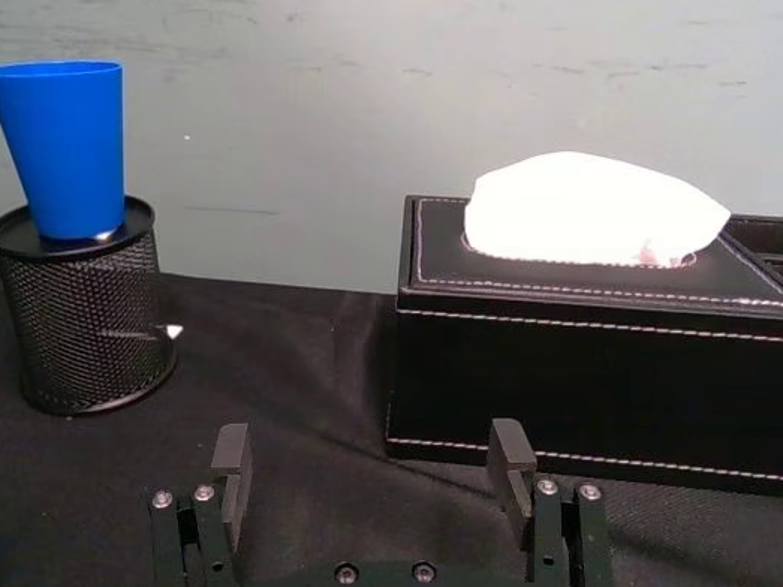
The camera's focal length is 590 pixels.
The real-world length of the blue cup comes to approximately 0.093 m.
